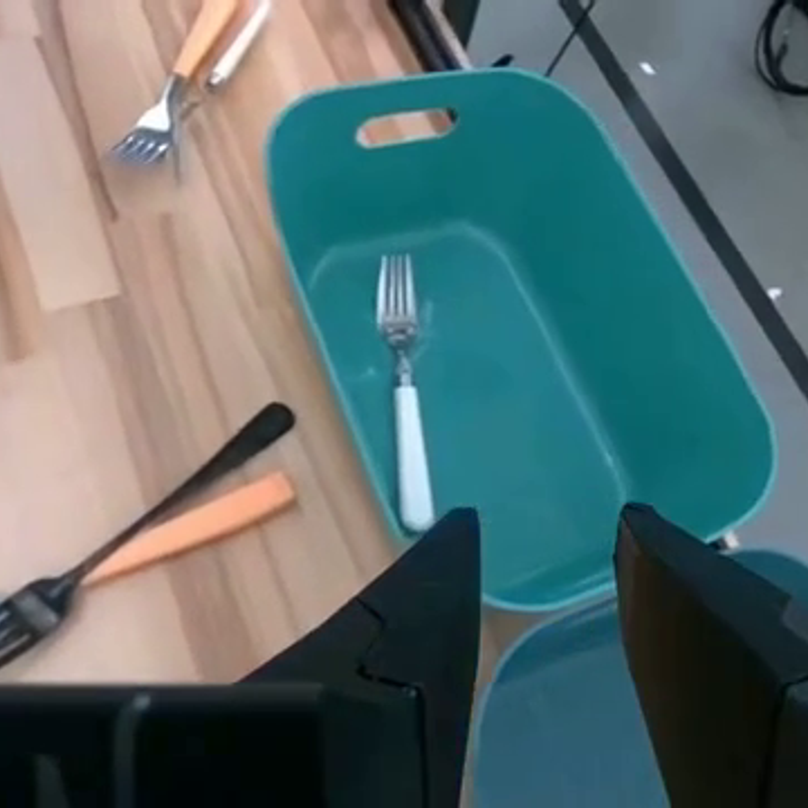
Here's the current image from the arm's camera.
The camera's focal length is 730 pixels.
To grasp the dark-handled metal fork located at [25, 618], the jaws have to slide left.
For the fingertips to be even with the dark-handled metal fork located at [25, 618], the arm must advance 0.185 meters.
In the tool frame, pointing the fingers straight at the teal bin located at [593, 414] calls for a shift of 0.056 meters right and 0.111 meters down.
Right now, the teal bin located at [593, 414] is 0.360 meters from the gripper tips.
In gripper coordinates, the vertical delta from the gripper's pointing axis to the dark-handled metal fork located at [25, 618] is 0.154 meters down.
